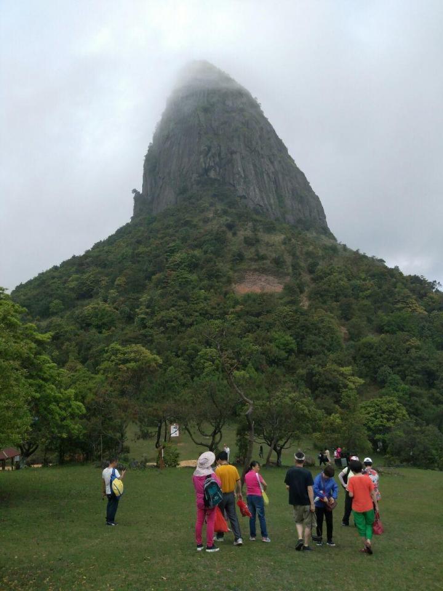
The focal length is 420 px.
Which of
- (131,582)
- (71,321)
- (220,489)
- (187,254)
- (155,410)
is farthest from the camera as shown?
(187,254)

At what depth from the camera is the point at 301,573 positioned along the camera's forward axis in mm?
6145

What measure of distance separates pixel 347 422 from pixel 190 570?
1173 inches

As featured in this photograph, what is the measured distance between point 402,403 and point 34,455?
36.5 m

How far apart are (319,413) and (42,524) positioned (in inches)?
997

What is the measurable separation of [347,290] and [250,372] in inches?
1374

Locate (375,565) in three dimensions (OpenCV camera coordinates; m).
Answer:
(2.43, 4.27, 6.61)

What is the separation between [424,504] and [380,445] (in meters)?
27.1

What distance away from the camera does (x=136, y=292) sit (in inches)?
2901

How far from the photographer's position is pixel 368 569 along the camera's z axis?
6.44m

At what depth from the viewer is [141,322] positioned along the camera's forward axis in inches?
2393

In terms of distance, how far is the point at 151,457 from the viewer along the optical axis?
29.8 m

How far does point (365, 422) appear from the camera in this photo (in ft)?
129

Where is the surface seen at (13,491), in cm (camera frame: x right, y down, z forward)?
(-717, 674, 1436)

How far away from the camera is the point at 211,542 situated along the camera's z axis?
6.99 metres

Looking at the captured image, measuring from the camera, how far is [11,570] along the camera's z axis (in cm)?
638

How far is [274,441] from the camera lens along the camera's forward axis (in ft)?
89.6

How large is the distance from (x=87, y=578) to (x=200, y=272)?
69.4m

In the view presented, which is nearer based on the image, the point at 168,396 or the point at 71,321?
the point at 168,396

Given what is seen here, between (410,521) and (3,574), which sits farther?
(410,521)

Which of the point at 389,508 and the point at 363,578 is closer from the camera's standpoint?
the point at 363,578

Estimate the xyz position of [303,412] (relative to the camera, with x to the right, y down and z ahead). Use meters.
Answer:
(5.52, 7.83, 28.03)

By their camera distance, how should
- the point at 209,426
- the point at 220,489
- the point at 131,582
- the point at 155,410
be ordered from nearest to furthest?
the point at 131,582 → the point at 220,489 → the point at 155,410 → the point at 209,426
